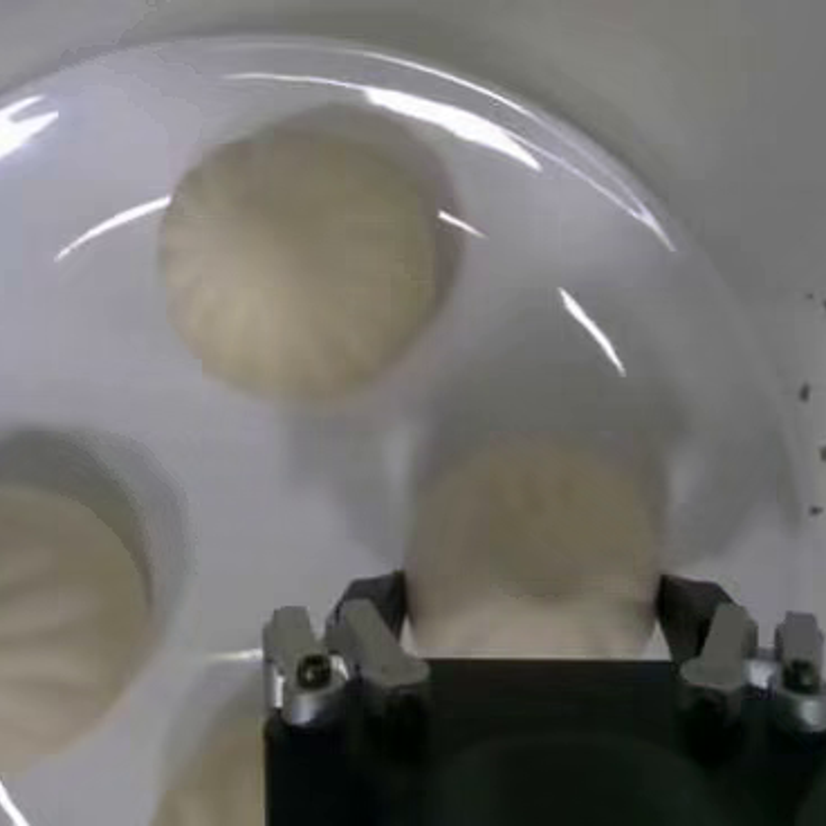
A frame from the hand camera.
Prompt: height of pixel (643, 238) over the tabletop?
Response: Its height is 1.0 inches.

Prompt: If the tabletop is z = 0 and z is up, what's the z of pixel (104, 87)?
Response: Its height is 1.0 inches.

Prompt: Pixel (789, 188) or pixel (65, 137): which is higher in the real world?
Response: It's pixel (65, 137).

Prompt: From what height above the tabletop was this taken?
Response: It's 9.6 inches up.

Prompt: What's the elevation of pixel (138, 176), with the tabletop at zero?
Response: Its height is 0.6 inches.

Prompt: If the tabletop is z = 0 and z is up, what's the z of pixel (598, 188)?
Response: It's 1.0 inches up.

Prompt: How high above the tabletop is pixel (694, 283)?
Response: It's 1.0 inches up.

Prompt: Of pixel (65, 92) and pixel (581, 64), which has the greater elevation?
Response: It's pixel (65, 92).

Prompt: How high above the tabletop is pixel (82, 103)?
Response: It's 1.0 inches up.

